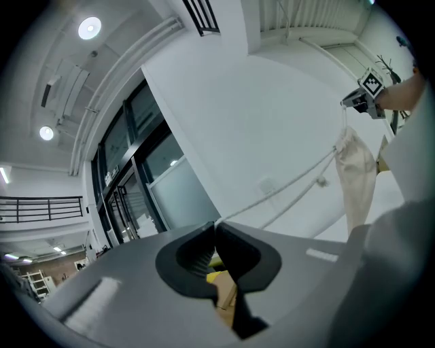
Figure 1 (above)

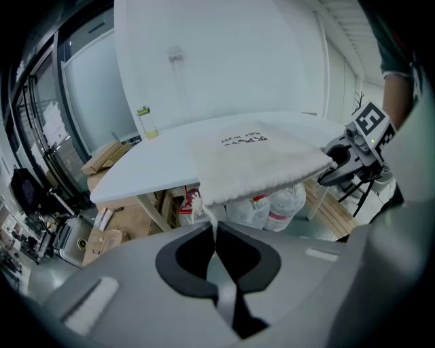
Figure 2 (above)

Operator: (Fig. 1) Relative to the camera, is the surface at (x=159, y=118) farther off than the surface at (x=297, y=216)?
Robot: Yes.
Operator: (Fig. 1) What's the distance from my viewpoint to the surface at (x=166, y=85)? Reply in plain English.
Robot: Looks like 1.011m.
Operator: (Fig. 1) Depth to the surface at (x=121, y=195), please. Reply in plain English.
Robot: That's 1.545m.
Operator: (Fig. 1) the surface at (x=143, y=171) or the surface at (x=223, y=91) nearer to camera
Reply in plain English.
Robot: The surface at (x=223, y=91) is closer to the camera.
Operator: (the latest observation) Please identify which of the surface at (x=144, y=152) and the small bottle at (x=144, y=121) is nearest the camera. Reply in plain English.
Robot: Should be the surface at (x=144, y=152).
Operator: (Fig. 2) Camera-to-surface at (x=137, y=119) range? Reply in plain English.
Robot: Around 0.544m.
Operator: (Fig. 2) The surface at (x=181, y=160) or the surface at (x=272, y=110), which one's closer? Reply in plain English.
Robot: the surface at (x=181, y=160)
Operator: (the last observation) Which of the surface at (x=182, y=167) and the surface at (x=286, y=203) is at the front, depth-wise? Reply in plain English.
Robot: Going with the surface at (x=182, y=167).
